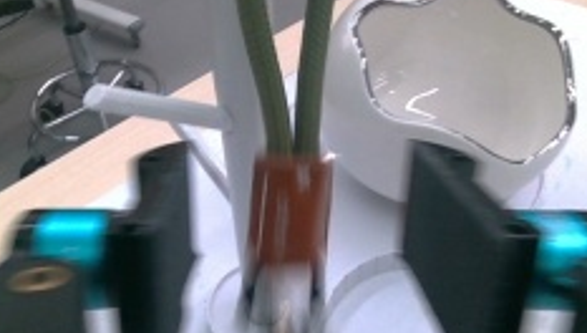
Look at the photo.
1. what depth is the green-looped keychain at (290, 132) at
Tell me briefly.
From where the picture was taken, the green-looped keychain at (290, 132) is about 5.3 inches away.
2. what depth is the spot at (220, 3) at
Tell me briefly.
From where the picture was taken, the spot at (220, 3) is about 6.1 inches away.
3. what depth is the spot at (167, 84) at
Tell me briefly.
From where the picture was taken, the spot at (167, 84) is about 59.2 inches away.
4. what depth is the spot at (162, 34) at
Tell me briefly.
From where the picture was taken, the spot at (162, 34) is about 67.5 inches away.
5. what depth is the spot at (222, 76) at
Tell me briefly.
From where the picture was taken, the spot at (222, 76) is about 6.6 inches away.
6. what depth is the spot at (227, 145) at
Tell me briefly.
From where the picture was taken, the spot at (227, 145) is about 7.3 inches away.
